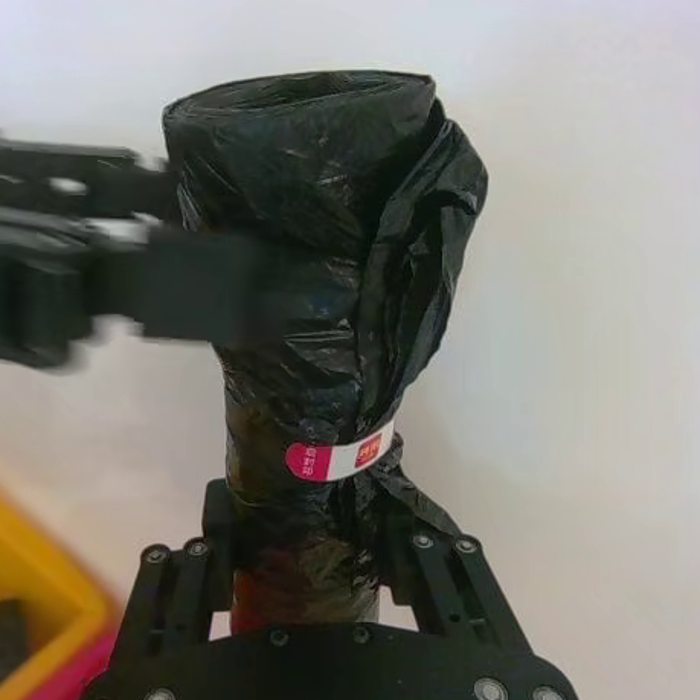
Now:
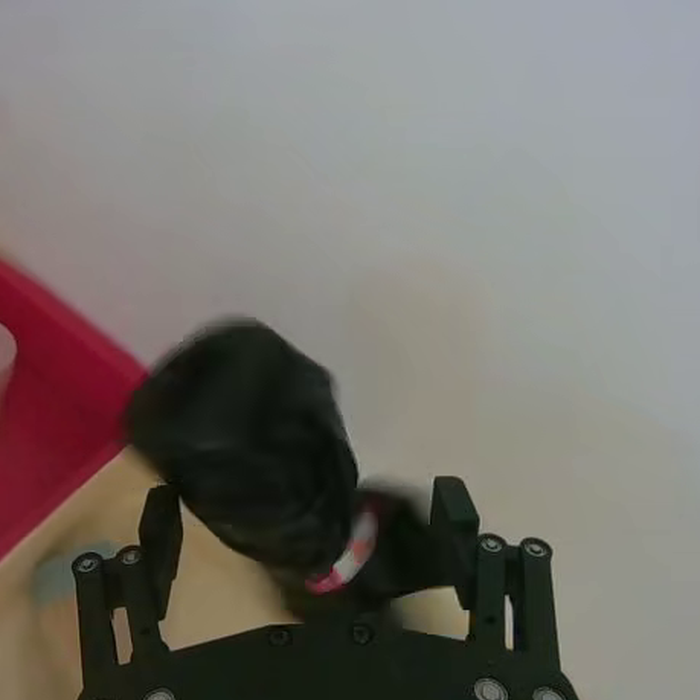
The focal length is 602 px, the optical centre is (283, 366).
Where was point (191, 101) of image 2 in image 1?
[448, 467]
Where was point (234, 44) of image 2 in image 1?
[533, 398]
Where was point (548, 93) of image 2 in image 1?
out of view
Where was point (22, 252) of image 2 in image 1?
hidden
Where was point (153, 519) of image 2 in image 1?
on the gripper
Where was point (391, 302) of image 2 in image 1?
out of view
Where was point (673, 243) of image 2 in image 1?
out of view
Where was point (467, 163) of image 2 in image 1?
out of view
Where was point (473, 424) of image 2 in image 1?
out of view
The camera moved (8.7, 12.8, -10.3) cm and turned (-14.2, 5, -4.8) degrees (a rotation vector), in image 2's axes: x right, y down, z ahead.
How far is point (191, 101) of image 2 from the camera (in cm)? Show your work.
In image 1: (448, 467)
Lens distortion: small
Corrected for the turn = (448, 467) rotated by (14.2, -5, 4.8) degrees = (388, 327)
Parallax in y = 327 - 101 = 226 px
Pixels from centre = 327 - 366 = -39 px
Depth = (focal length * move down - pixels from centre * move ahead) / parallax = (602 * 12.8 - (-39) * (-10.3)) / 226 = (7705.6 - 401.7) / 226 = 7303.9 / 226 = 32.3 cm
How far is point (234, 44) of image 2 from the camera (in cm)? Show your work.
In image 1: (533, 398)
Lens distortion: small
Corrected for the turn = (533, 398) rotated by (14.2, -5, 4.8) degrees = (479, 267)
Parallax in x = 479 - 234 = 245 px
Pixels from centre = 479 - 283 = 196 px
Depth = (focal length * move right - pixels from centre * move ahead) / parallax = (602 * 8.7 - 196 * (-10.3)) / 245 = (5237.4 - (-2018.8)) / 245 = 7256.2 / 245 = 29.6 cm
